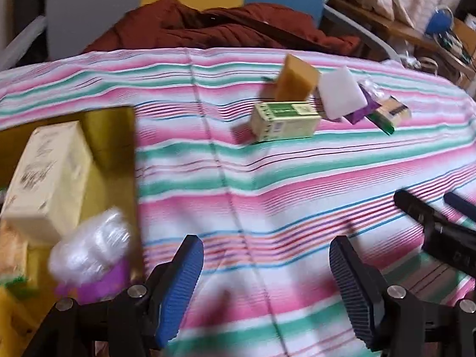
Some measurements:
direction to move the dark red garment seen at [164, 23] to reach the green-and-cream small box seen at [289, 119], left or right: right
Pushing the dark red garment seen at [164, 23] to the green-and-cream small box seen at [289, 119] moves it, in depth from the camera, closer
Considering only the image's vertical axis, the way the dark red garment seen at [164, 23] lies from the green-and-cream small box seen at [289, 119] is up.
